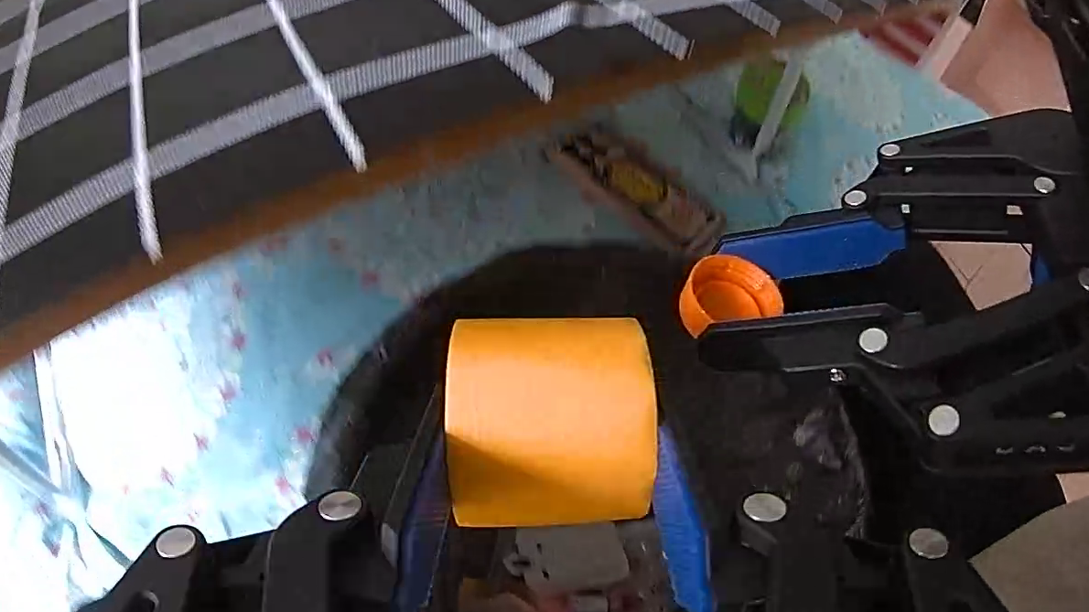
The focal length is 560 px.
(1) Which would a vertical shutter slit moving right-to-left across the frame expose last, the orange cap at (x=727, y=285) or the yellow tape roll?
Solution: the yellow tape roll
(2) If the camera were centred on the yellow tape roll and should pan to centre the orange cap at (x=727, y=285), which pan direction would be an error, left or right?
Solution: left
(3) If they were matching objects, which would take up fewer pixels in this wrist-camera shot, the yellow tape roll or the orange cap at (x=727, y=285)?
Solution: the orange cap
